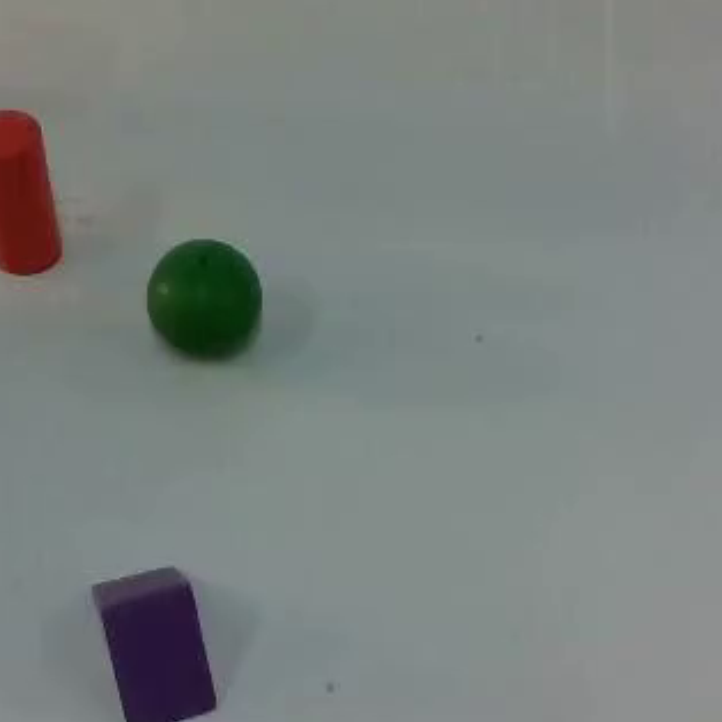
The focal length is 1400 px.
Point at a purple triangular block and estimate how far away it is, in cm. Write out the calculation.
Pixel: (159, 649)
Opposite edges: (110, 660), (204, 635)
Span in the image = √((204 − 110)² + (660 − 635)²) = 97 px
Actual span ≈ 2.9 cm
Depth = focal length × actual span ÷ span in the image = 1400 × 2.9 ÷ 97 = 41.9 cm
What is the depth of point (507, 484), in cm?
49.6
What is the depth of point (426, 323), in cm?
55.0
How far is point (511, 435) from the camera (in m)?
0.510
